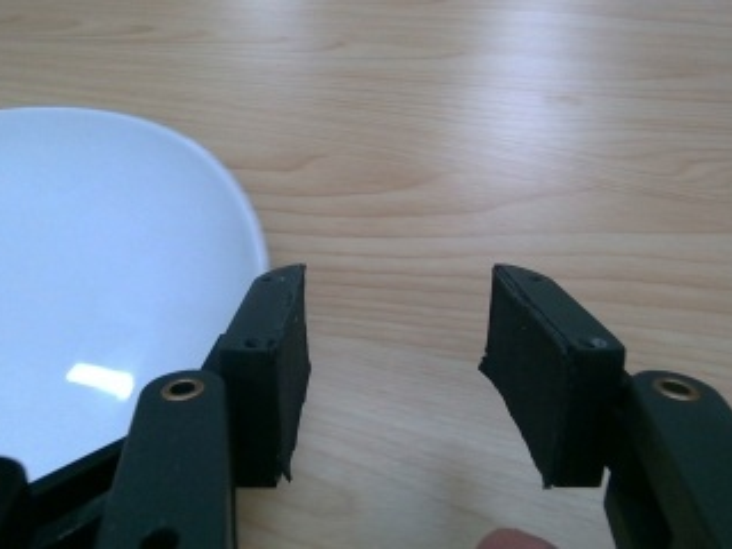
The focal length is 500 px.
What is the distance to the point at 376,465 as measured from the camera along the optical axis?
0.437ft

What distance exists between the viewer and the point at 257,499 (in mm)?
129

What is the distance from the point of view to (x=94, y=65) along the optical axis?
26.7 centimetres

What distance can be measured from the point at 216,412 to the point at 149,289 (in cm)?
11.8

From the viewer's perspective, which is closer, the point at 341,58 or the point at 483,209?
the point at 483,209

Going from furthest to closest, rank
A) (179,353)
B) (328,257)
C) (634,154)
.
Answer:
(634,154), (328,257), (179,353)

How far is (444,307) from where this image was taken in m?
0.163

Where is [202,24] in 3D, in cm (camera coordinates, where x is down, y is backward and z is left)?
(-14.9, -29.2, 9.7)

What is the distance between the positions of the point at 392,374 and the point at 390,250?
4.9cm

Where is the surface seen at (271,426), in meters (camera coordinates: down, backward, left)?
(0.023, -0.074, 0.014)

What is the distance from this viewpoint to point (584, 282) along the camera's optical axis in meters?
0.168

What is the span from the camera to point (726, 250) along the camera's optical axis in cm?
17.3

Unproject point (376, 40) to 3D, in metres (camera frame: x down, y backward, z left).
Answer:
(-0.128, -0.271, -0.006)

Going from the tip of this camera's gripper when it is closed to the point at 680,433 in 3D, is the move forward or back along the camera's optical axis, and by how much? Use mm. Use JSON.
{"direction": "back", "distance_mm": 55}

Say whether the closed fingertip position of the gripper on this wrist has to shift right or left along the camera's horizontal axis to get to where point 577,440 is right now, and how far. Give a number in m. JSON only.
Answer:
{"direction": "right", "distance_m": 0.023}

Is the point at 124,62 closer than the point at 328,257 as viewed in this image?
No

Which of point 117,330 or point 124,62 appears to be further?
point 124,62

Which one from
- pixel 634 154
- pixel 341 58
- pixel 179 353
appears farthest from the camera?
pixel 341 58

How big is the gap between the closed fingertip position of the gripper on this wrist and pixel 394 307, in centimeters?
5.2

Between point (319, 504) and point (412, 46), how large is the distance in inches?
9.06

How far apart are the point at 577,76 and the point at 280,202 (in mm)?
160

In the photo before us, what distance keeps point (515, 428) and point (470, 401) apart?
0.047 feet

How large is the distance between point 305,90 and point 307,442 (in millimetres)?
174

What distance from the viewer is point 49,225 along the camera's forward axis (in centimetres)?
18.0

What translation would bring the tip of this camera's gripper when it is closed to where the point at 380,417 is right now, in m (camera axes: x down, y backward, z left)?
(0.034, -0.029, 0.003)

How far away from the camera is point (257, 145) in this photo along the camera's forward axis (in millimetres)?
219

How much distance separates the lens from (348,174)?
0.671 ft
